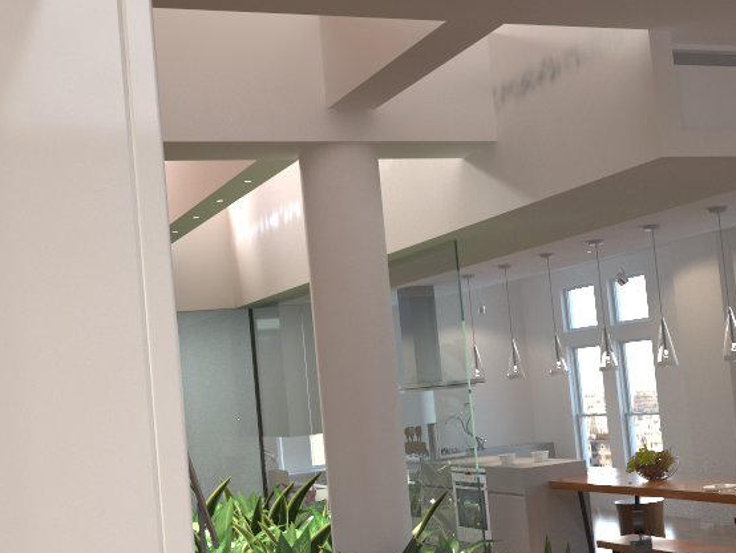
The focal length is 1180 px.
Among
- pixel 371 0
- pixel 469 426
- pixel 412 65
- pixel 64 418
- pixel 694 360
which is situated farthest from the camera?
pixel 694 360

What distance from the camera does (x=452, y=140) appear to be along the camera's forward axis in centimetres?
493

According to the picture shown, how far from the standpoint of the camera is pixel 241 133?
15.1 feet

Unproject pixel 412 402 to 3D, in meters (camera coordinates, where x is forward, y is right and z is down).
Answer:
(6.33, 0.24, 0.68)

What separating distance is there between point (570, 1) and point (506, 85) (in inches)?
51.1

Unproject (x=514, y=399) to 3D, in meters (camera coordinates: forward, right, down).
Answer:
(14.21, 1.78, 1.49)

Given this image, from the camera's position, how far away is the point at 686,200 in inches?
201

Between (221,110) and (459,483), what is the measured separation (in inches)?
92.0

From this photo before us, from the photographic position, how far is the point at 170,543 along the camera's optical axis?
114 centimetres

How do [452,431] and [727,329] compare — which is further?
[727,329]

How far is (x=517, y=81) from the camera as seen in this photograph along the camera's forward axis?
483 centimetres

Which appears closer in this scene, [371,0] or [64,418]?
[64,418]

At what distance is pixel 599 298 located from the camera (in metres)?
12.8

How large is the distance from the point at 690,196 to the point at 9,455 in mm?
4271

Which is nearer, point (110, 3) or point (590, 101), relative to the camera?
point (110, 3)

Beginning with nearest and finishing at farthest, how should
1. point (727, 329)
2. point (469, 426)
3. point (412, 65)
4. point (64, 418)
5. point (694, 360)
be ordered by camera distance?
point (64, 418), point (412, 65), point (469, 426), point (727, 329), point (694, 360)

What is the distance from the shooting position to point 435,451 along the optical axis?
609cm

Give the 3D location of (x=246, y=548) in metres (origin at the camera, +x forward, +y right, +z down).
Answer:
(6.52, -0.67, 1.50)

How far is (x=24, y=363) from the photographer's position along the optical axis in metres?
1.11

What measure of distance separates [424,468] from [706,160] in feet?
8.91

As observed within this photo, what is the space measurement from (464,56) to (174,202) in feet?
9.16

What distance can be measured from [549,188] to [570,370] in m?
9.14

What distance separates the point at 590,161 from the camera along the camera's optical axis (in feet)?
14.3
